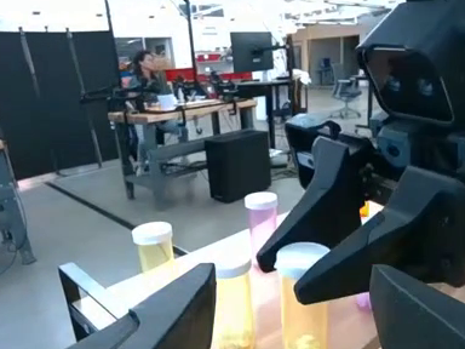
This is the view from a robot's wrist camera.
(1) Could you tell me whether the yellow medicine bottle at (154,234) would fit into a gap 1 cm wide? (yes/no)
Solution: no
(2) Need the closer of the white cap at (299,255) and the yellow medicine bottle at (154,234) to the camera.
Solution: white cap
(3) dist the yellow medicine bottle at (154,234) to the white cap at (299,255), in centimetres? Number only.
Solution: 11.3
